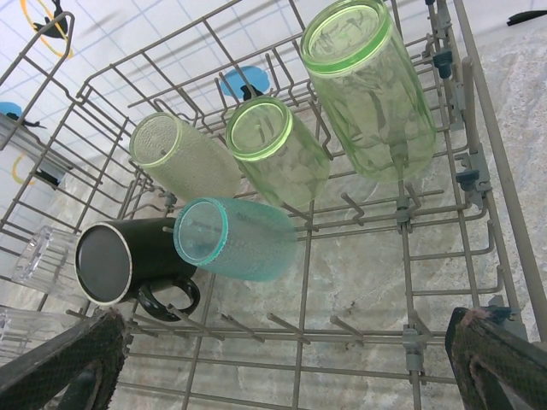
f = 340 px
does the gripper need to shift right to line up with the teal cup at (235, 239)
no
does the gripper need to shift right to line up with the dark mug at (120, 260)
no
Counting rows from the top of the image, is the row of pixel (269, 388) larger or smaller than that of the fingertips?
larger
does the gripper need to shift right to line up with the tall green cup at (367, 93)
yes
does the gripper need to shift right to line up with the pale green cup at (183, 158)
no
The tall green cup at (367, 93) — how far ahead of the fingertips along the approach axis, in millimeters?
161 millimeters
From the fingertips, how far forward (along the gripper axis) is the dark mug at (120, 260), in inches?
7.2 inches
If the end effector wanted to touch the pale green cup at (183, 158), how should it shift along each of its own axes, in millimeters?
94 millimeters to the left / 26 millimeters down / 235 millimeters forward
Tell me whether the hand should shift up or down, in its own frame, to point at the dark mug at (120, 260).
down
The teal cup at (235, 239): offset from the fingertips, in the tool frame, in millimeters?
35 millimeters to the left / 63 millimeters down / 148 millimeters forward
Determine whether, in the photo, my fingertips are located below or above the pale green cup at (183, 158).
below
